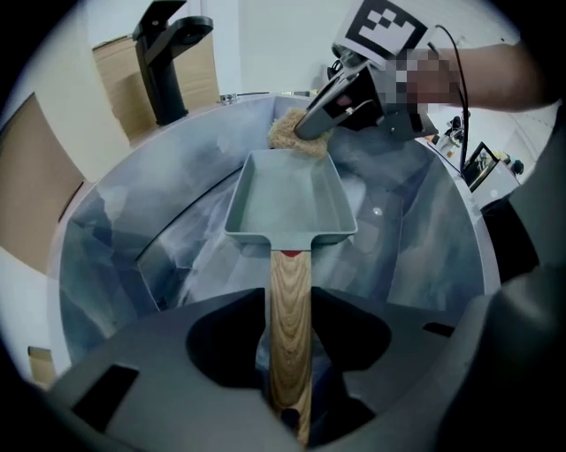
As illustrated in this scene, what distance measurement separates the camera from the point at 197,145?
0.169 m

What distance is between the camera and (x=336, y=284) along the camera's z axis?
0.146 metres

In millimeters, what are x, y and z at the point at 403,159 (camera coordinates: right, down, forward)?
(213, -117, 179)

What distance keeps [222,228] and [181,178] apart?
4.19 inches

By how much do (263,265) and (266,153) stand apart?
0.723 ft

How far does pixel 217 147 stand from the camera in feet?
0.667

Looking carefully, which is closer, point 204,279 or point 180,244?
point 204,279

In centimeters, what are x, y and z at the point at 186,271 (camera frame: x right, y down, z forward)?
(-13.6, 6.6, 15.4)

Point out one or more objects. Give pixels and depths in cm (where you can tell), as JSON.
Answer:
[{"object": "pan", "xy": [287, 198], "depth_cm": 22.5}, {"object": "sink", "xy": [424, 256]}]

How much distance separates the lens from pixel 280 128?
0.164 metres

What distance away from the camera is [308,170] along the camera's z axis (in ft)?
0.872

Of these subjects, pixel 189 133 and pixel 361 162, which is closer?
pixel 189 133

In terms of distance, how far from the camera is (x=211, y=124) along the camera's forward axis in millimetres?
168

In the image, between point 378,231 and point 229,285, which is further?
point 378,231

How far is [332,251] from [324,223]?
0.148ft

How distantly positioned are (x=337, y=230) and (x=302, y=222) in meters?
0.054

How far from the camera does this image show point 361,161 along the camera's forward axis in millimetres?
236

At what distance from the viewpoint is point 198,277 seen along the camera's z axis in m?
0.150
